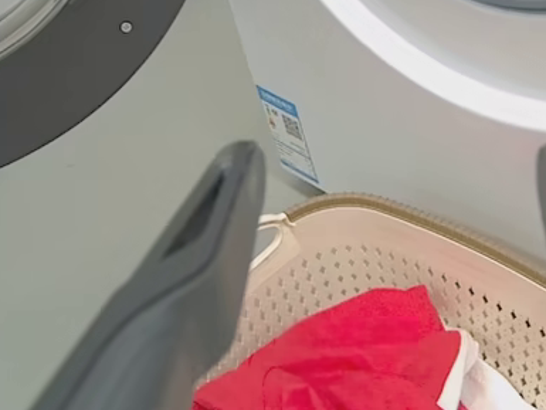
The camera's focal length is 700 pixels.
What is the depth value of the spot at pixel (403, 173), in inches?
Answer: Close to 22.3 inches.
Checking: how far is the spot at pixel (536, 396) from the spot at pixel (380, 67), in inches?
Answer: I'd say 10.2 inches.
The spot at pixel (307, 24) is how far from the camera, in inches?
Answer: 21.5 inches from the camera.
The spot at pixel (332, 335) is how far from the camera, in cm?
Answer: Around 48.5 centimeters.
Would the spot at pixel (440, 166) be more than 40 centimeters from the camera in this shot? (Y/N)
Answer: Y.
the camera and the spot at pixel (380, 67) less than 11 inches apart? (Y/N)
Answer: N.
